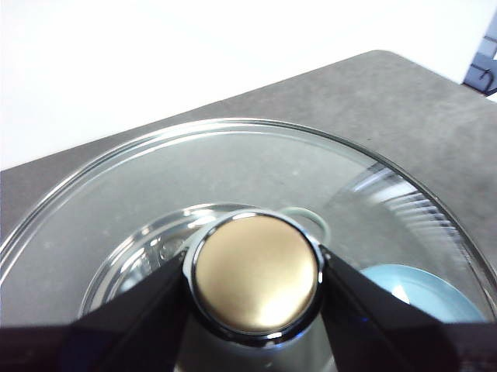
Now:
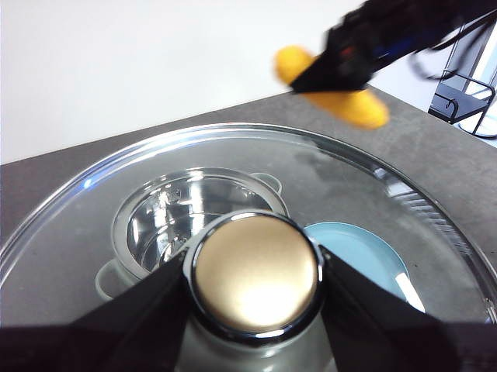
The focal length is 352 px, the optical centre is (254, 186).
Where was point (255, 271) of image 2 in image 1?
moved
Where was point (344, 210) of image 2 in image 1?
[399, 241]
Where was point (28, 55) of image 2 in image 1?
out of view
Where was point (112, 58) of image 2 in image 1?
[87, 40]
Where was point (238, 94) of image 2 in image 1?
[250, 77]
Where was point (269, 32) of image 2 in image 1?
out of view
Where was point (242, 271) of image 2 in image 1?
moved
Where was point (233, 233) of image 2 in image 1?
moved
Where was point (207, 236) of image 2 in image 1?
moved
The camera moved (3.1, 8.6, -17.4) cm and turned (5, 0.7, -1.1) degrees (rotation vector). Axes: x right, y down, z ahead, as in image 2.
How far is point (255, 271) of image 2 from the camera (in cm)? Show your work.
Same point in image 1: it moved, so can't triangulate
Estimated depth: about 10.1 cm
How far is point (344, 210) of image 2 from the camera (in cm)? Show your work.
Same point in image 1: (399, 241)
Lens distortion: small
Without the rotation = (399, 241) rotated by (-5, -0.7, 1.1) degrees = (395, 275)
Parallax in y = 275 - 210 = 65 px
Pixels from centre = 275 - 186 = 89 px
Depth = (focal length * move down - pixels from centre * move ahead) / parallax = (352 * 8.6 - 89 * (-17.4)) / 65 = (3027.2 - (-1548.6)) / 65 = 4575.8 / 65 = 70.4 cm
